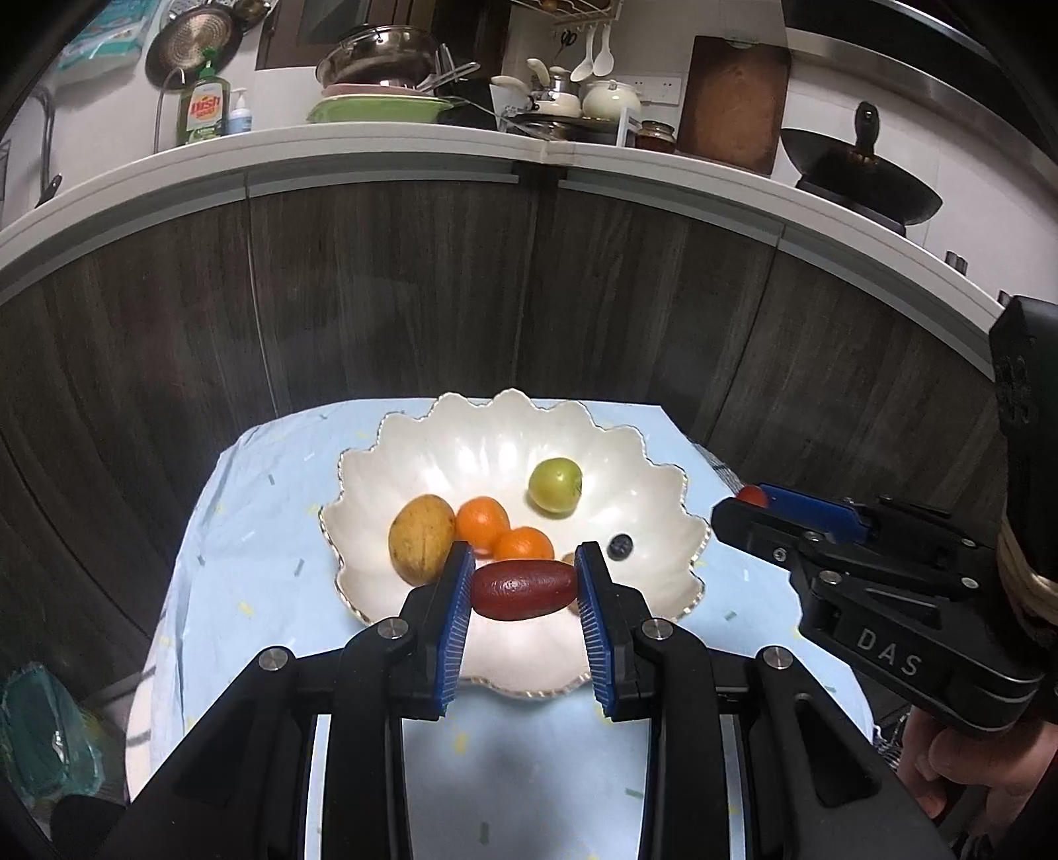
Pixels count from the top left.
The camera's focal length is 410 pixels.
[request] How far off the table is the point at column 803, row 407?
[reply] Around 9.7 cm.
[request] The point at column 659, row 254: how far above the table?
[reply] Around 19.5 cm.
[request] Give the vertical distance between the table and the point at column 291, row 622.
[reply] Around 0.0 cm.
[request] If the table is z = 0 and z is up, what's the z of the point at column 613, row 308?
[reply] Around 9.4 cm.
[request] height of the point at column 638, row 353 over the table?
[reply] Around 4.6 cm.
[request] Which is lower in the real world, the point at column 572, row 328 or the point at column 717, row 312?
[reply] The point at column 572, row 328.
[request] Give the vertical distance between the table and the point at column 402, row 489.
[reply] Around 1.8 cm.
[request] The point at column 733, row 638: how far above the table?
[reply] Around 0.0 cm.
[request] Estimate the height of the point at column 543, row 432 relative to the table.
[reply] Around 3.9 cm.
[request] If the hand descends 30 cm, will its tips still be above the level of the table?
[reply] No.
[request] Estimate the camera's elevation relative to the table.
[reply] Around 27.3 cm.
